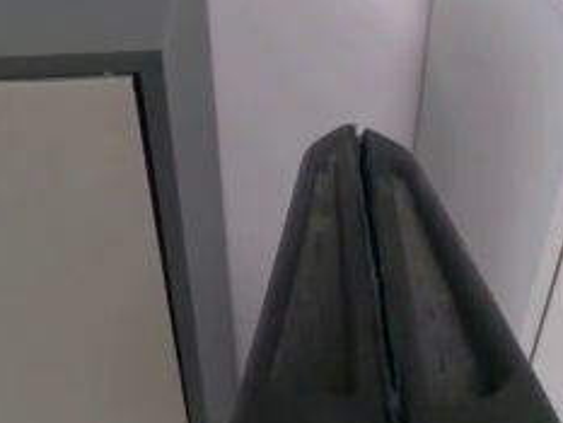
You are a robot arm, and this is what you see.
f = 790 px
viewer distance to the point at 520,30	38.1 centimeters
closer to camera (the point at 83,8 vs the point at 445,170)	the point at 83,8
depth of the point at 544,39	34.8 centimeters
the point at 15,73 depth	29.7 centimeters
the point at 283,146 z-depth	66.7 centimeters
3D dist the point at 15,73 to the point at 544,39	22.2 centimeters
